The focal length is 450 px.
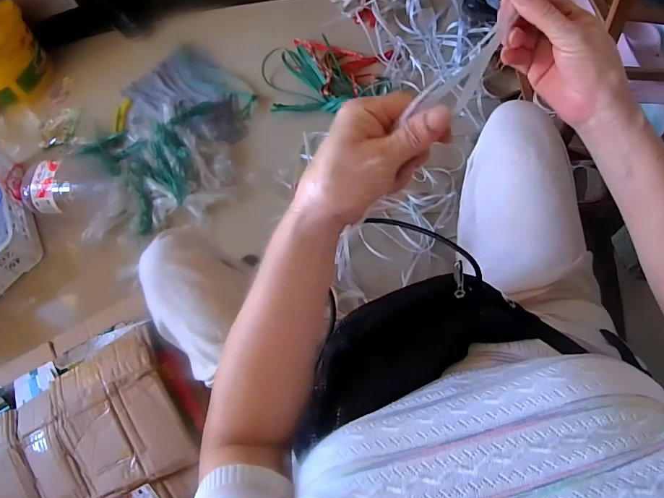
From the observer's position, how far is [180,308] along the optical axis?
1.597 ft

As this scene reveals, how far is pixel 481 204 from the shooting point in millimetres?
588

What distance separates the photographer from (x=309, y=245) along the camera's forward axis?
11.69 inches

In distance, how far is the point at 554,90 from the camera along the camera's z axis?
0.899 ft

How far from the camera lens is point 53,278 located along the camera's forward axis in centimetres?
108.5

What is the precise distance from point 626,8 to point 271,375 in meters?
0.51

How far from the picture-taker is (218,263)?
55.0 centimetres

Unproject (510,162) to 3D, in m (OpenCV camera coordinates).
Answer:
(0.231, -0.108, 0.536)

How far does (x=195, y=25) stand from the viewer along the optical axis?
131.2 centimetres

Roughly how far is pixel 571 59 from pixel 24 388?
3.481 ft

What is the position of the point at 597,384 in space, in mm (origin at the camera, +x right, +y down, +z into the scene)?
(156, 86, 224)

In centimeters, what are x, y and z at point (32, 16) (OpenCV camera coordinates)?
(-108.7, -78.5, 115.8)

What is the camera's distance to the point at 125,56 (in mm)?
1295

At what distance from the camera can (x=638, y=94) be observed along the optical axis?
0.53 m

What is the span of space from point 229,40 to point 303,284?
1.20 meters

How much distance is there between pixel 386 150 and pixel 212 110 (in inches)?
39.03
